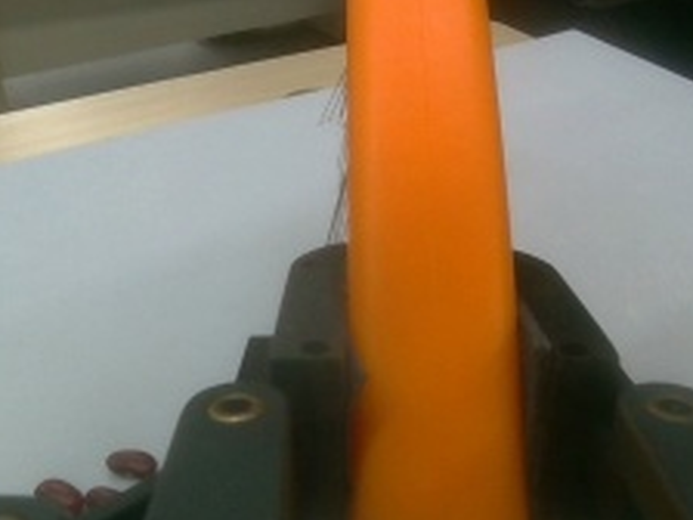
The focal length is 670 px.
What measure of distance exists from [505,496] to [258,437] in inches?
1.31

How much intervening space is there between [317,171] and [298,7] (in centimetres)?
137.3

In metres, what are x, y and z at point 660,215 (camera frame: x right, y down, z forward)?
(0.168, -0.024, 0.357)

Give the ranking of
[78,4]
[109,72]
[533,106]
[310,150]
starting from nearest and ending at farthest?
1. [310,150]
2. [533,106]
3. [78,4]
4. [109,72]

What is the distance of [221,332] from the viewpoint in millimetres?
268

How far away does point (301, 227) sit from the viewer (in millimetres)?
327

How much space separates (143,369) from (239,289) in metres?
0.056

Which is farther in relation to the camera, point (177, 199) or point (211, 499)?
point (177, 199)

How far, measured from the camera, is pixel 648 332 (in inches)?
11.16

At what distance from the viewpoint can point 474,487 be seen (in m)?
0.080

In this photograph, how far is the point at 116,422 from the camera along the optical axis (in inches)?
9.15

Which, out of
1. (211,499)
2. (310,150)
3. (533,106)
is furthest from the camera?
(533,106)

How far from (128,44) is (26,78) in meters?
0.220

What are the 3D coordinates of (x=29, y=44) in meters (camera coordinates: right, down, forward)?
(-0.633, -0.430, 1.341)

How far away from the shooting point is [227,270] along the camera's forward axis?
11.72 inches

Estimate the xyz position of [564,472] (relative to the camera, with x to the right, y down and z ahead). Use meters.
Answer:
(0.026, 0.025, 0.079)

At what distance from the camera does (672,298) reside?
302mm

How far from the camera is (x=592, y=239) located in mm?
334

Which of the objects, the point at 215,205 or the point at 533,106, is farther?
the point at 533,106

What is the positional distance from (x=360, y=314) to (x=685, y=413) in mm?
39

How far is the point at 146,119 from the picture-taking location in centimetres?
44.2

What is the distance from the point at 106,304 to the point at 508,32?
1.610 ft

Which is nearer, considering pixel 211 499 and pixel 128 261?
pixel 211 499
